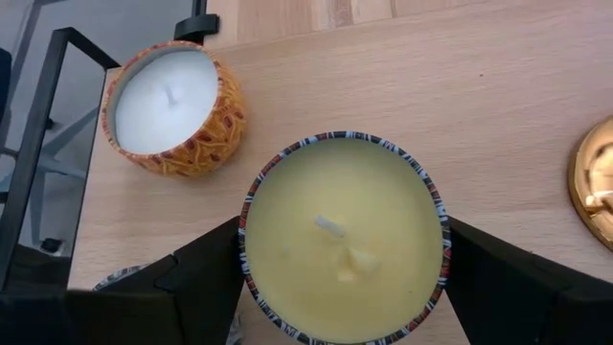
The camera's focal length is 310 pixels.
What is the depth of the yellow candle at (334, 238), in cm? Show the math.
Real span: about 5.7 cm
Endpoints: (239, 238), (449, 238)
Apparent span = 449 - 239 = 210 px
Distance = focal length * real span / apparent span = 310 * 5.7 / 210 = 8.4 cm
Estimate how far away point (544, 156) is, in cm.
12.6
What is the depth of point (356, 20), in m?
0.342
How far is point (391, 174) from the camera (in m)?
0.086
